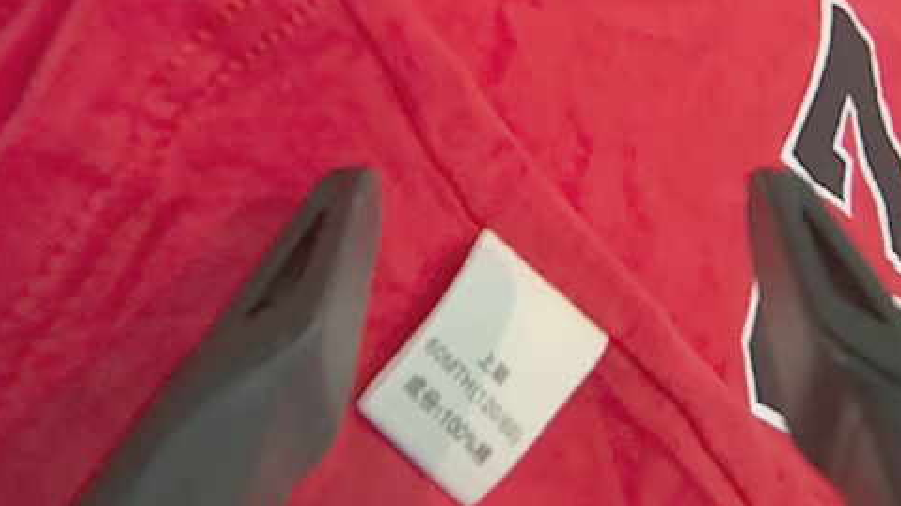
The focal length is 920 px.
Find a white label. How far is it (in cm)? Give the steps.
Location: (482, 395)
Endpoints: (412, 462), (549, 285)
Size in pixels = √((549 − 412)² + (462 − 285)²) = 224 px
True size ≈ 3.0 cm
Distance from the camera = focal length × true size ÷ size in pixels = 920 × 3.0 ÷ 224 = 12.3 cm
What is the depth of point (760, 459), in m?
0.16
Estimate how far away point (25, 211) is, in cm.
8.8
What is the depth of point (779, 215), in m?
0.10
